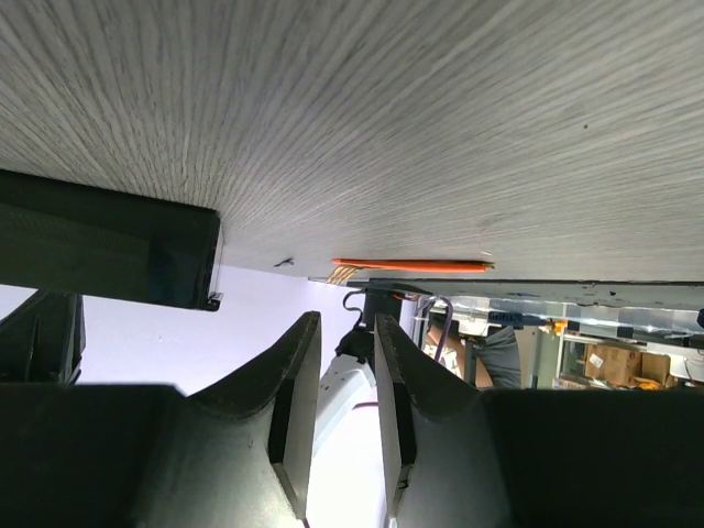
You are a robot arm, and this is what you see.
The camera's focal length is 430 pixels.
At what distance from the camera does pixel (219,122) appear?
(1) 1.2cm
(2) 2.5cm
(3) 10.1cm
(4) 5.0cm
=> 3
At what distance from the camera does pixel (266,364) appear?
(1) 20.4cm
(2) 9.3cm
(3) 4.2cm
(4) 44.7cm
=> 2
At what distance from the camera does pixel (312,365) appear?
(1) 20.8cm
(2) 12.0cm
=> 2
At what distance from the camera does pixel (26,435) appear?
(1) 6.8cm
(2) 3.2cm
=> 2
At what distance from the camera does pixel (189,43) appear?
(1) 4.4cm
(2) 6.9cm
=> 2
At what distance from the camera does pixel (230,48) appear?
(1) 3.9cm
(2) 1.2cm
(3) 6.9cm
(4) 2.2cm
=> 3
